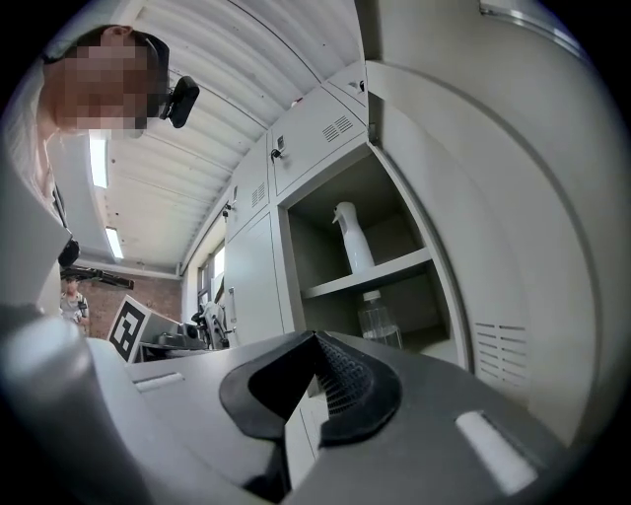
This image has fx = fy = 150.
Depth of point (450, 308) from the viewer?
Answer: It's roughly 13 centimeters from the lens.
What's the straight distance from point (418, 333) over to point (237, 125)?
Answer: It's about 209 centimeters.
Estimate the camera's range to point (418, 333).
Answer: Its depth is about 40 centimeters.
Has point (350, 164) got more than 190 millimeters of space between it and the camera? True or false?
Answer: true
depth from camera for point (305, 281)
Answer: Roughly 36 centimeters from the viewpoint.
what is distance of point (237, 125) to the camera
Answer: Somewhere near 114 centimeters.
